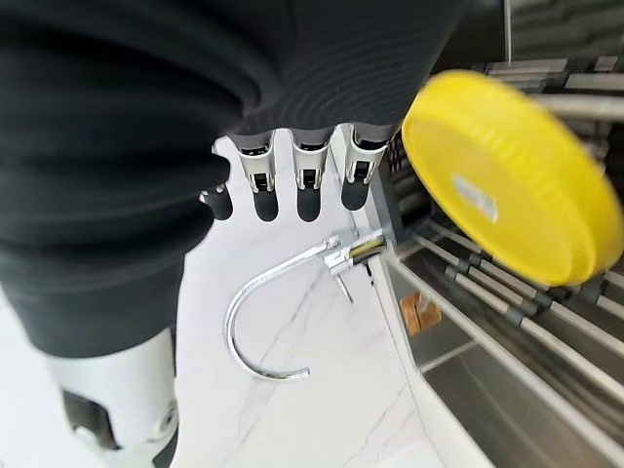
(1) How far is point 27,449 away from point 91,409? Give it in m. Format: JSON
Solution: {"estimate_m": 0.656}
(2) Please tell me the depth of point 65,352 as seen from the camera. Give it in m. Format: JSON
Solution: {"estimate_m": 0.061}
(3) Point 172,277 vs point 592,292: is the first one farther from the camera? Format: JSON
Solution: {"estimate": false}
(4) Can you measure point 242,441 to point 592,292? Give it in m. Format: JSON
Solution: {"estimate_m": 0.649}
(5) Which is the closer of the two, point 242,441 or point 89,241? Format: JSON
Solution: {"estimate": "point 89,241"}
(6) How far does point 89,241 sit from point 172,277? Give it in m. Format: JSON
Solution: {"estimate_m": 0.017}
(7) Range to point 91,409? Give it in m. Format: JSON
Solution: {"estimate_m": 0.062}
